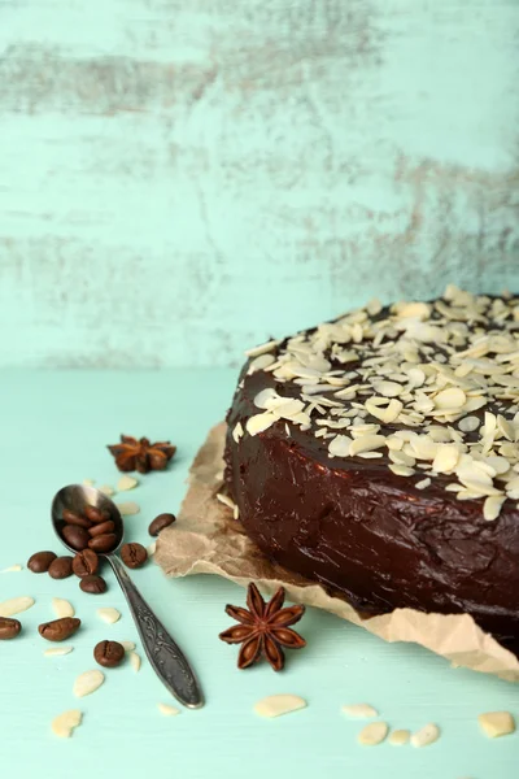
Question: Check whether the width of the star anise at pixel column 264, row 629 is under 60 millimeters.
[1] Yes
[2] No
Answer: 1

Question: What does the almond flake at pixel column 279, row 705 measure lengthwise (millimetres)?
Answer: 16 millimeters

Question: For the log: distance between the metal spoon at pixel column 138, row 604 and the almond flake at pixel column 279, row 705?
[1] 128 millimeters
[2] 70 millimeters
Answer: 2

